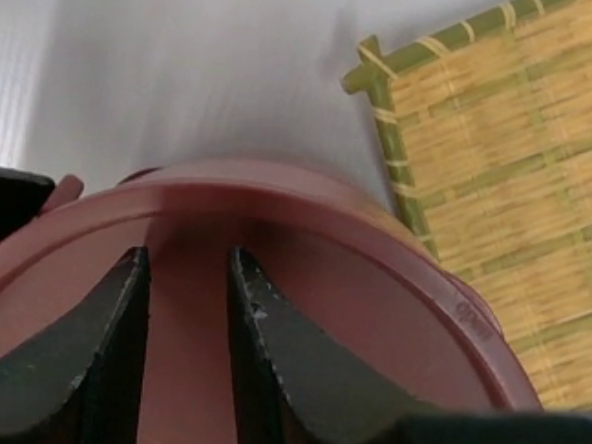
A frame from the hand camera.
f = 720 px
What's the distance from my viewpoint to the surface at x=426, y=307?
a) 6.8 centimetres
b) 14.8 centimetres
b) 14.8 centimetres
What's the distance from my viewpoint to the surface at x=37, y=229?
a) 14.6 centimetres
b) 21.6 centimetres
a) 14.6 centimetres
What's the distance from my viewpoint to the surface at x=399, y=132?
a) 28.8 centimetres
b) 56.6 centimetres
a) 28.8 centimetres
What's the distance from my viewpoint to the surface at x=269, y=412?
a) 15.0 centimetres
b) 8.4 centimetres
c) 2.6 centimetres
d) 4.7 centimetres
b) 8.4 centimetres
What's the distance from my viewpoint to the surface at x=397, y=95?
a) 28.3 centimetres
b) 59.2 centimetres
a) 28.3 centimetres
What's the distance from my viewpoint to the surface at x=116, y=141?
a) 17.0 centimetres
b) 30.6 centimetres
b) 30.6 centimetres
